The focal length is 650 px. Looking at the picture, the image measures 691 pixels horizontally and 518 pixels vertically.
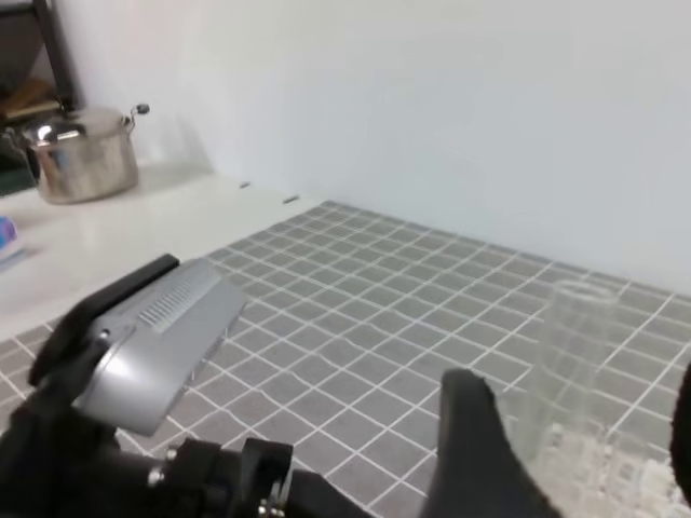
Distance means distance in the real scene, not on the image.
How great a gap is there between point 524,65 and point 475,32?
73mm

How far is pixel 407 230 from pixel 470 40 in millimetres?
272

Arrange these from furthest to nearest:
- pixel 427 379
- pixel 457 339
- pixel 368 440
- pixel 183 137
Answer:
1. pixel 183 137
2. pixel 457 339
3. pixel 427 379
4. pixel 368 440

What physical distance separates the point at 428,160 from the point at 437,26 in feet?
0.570

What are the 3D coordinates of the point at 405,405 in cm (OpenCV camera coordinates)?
(6.4, 11.5, 58.6)

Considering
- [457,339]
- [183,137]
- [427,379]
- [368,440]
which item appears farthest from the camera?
[183,137]

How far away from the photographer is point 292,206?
1.076 m

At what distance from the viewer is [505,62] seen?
758mm

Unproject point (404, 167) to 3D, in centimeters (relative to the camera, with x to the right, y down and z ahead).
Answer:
(10.0, -15.6, 93.7)

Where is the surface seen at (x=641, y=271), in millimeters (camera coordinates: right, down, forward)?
(345, -6, 742)

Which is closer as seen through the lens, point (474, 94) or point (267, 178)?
point (474, 94)

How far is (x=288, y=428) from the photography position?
571 mm

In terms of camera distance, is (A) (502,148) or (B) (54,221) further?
(B) (54,221)

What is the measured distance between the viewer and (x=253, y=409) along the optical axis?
599mm

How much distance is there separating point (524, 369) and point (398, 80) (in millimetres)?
447

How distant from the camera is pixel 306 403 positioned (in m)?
0.601

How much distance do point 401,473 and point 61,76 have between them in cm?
145.2

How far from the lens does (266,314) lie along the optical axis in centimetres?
75.7

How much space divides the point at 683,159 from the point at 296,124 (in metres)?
0.593

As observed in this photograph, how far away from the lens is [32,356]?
71.8cm

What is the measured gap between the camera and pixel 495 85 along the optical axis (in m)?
0.781

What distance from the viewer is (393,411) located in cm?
58.0

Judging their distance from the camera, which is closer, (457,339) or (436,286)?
(457,339)
